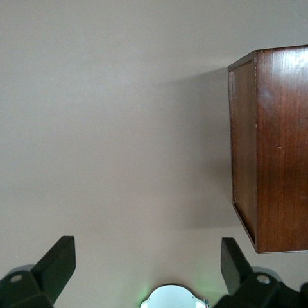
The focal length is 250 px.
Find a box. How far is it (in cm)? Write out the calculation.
Pixel: (302, 141)
Endpoints: (296, 46), (304, 250)
Span in the image = sqrt((304 - 296)^2 + (250 - 46)^2) = 204 px
Real span ≈ 33.8 cm
Distance from the camera = focal length * real span / span in the image = 250 * 33.8 / 204 = 41.4 cm
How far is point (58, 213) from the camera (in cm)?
67.9
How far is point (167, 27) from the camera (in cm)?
56.0
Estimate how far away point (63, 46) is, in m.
0.581
